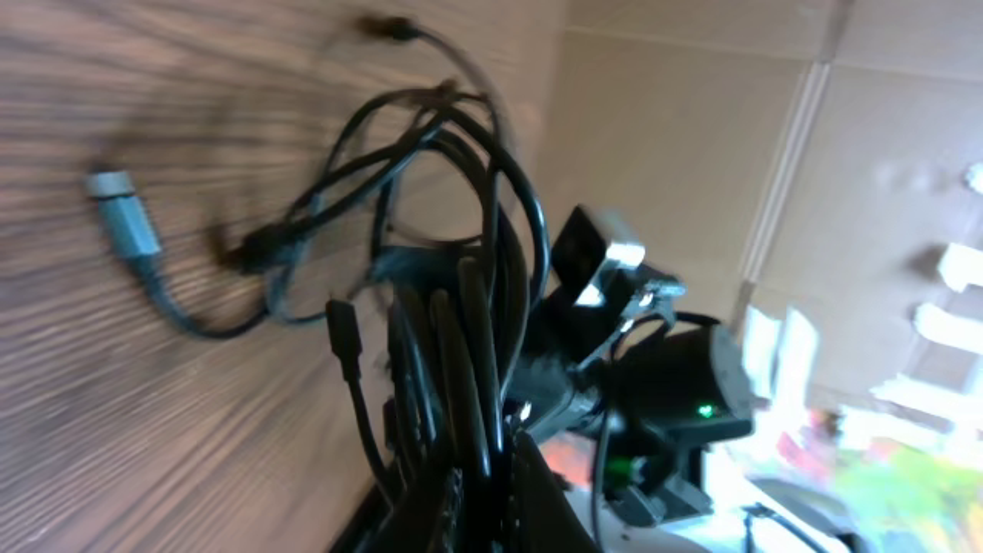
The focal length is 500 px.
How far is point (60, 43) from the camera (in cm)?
13.1
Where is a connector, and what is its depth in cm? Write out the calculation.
Position in the image: (111, 185)
Endpoints: (104, 172), (143, 257)
Apparent size = sqrt((143 - 104)**2 + (257 - 172)**2) = 94 px
Physical size ~ 3.0 cm
Distance = focal length * physical size / apparent size = 500 * 3.0 / 94 = 16.0 cm
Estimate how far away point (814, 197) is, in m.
0.862
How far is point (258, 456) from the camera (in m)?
0.268
